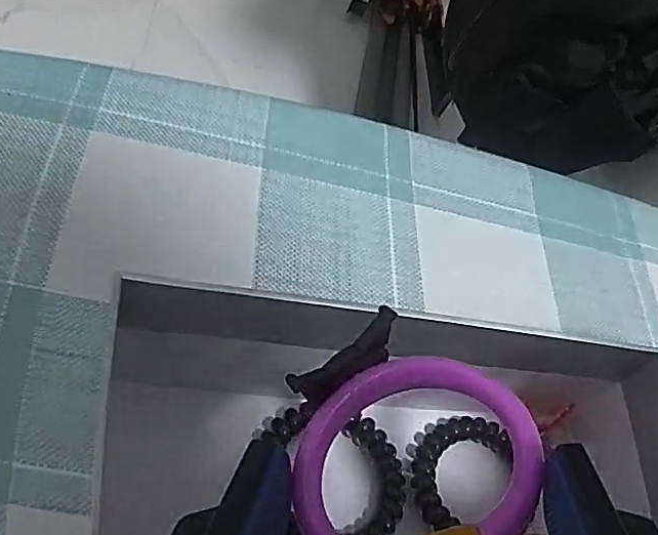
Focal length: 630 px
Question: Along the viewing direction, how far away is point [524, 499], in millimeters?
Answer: 113 millimeters

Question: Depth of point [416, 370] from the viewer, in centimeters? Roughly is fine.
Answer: 13 centimeters

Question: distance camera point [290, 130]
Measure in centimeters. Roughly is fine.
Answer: 28 centimeters

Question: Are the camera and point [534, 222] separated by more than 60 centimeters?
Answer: No

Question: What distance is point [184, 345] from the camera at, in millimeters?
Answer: 175 millimeters

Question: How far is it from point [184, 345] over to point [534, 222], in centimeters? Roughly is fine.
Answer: 20 centimeters

